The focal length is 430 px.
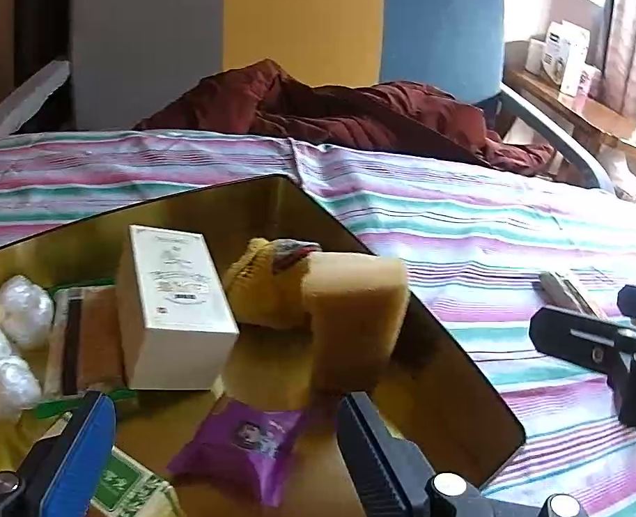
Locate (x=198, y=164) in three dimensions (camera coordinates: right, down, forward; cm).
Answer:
(-12.4, -10.1, 43.8)

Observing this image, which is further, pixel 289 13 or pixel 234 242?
pixel 289 13

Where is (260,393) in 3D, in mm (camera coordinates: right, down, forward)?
(-33, 80, 246)

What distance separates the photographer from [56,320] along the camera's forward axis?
0.773 feet

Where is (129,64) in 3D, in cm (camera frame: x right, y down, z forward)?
(-41.1, -45.9, 84.9)

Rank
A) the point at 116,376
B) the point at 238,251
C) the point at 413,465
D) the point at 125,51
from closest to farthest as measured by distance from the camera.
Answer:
the point at 413,465 < the point at 116,376 < the point at 238,251 < the point at 125,51

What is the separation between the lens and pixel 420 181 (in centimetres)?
49.1

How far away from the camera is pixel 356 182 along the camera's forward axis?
45.4 centimetres

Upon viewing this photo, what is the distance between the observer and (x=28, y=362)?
21.3cm

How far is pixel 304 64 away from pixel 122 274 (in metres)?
0.83

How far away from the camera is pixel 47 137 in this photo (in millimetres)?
464

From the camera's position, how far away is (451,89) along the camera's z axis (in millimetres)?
1008

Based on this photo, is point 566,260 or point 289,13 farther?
point 289,13

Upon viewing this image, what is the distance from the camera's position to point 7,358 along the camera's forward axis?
192 mm

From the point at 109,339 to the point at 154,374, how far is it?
1.82 inches

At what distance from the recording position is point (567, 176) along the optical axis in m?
0.99

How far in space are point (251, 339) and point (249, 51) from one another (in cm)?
81.2

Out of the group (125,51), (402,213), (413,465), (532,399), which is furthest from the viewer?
(125,51)

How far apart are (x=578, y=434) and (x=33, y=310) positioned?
15.17 inches

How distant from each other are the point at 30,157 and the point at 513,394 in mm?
552

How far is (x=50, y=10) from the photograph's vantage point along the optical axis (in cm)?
77.6

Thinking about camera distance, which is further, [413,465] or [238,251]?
[238,251]

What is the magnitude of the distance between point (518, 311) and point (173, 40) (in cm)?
87.9
